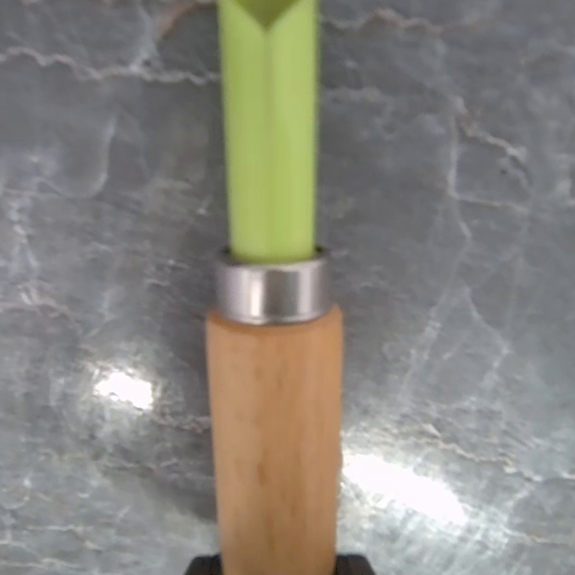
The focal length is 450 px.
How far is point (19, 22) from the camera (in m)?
0.068
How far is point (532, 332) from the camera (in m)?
0.091
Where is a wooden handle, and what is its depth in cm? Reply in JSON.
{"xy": [270, 571], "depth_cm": 7.9}
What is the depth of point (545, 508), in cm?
10.8
